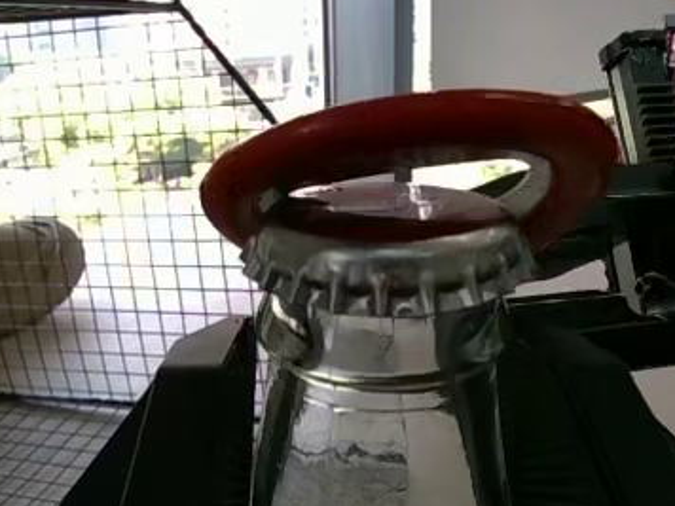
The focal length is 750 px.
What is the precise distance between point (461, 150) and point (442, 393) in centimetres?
2.9

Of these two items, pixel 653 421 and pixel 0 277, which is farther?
pixel 0 277

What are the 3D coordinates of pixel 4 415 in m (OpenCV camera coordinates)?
(-0.177, 0.087, 0.388)

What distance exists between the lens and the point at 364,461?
82 millimetres

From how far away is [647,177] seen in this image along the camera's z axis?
0.504 ft

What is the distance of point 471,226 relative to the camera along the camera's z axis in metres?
0.078

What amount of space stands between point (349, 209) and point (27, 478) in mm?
307

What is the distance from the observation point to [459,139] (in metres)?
0.062

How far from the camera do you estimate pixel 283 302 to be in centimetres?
7.9

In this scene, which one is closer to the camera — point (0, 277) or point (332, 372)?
point (332, 372)

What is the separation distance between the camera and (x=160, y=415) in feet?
0.252

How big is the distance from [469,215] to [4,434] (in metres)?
0.355

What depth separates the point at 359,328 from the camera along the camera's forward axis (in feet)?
0.253

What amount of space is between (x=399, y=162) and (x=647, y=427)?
0.117 ft

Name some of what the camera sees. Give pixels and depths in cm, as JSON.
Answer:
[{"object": "red bottle opener", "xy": [408, 154], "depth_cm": 6.3}]

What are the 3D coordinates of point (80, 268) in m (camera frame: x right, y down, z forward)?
(-0.192, 0.011, 0.553)

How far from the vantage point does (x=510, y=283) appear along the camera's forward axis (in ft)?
0.259
